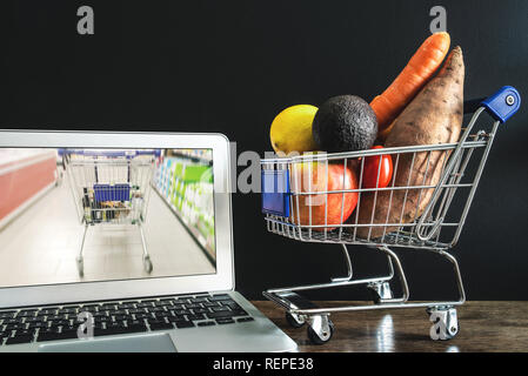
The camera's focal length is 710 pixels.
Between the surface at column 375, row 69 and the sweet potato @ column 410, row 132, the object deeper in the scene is the surface at column 375, row 69.
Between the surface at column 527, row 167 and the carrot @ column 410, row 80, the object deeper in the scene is the surface at column 527, row 167.
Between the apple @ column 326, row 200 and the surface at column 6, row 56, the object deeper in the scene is the surface at column 6, row 56.
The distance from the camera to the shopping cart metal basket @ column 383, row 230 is 82.2 centimeters.
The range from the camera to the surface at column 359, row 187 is 80.2 centimeters.
